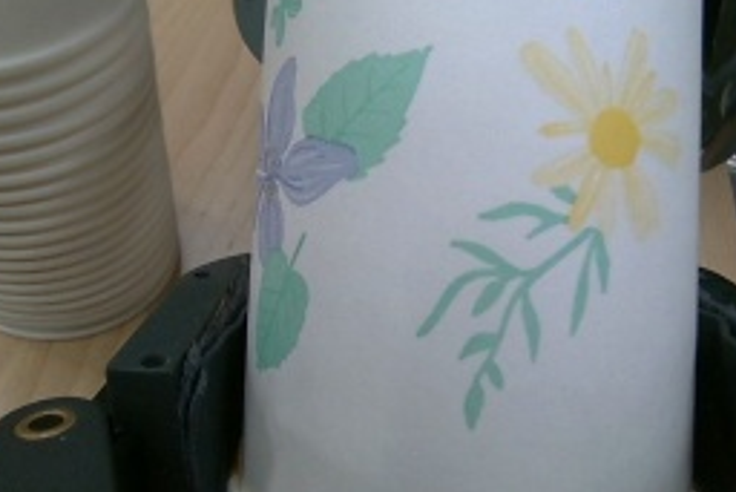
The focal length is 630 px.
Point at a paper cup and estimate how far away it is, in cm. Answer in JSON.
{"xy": [461, 484], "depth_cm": 6.3}
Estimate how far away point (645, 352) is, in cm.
6.6
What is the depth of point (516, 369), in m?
0.062
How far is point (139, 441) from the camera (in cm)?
7.1
